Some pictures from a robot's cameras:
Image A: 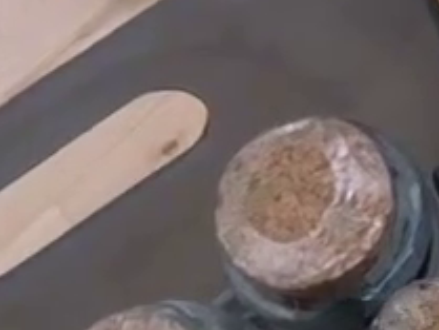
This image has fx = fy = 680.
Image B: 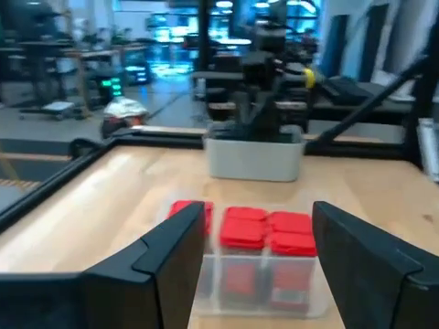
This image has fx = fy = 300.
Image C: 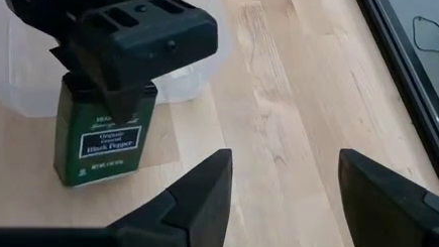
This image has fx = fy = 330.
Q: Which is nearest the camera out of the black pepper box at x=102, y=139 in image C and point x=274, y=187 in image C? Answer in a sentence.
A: The black pepper box at x=102, y=139 in image C is closest.
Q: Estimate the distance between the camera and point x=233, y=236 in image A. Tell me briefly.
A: Roughly 4.4 inches.
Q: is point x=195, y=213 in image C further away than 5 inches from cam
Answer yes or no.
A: no
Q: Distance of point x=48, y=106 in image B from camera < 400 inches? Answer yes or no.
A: yes
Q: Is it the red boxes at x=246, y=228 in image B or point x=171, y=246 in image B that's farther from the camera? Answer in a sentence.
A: It would be the red boxes at x=246, y=228 in image B.
